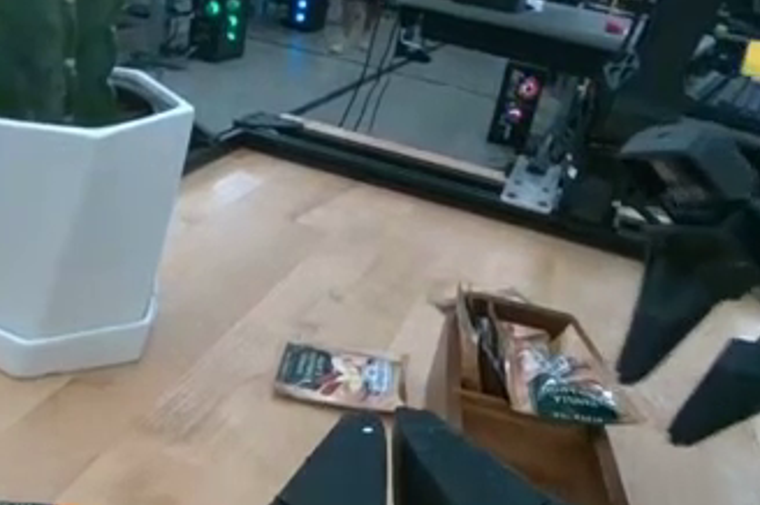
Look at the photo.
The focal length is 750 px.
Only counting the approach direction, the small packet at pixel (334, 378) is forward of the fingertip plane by 305 millimetres.
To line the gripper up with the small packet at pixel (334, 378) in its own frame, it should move 2 millimetres to the right and 141 millimetres down.
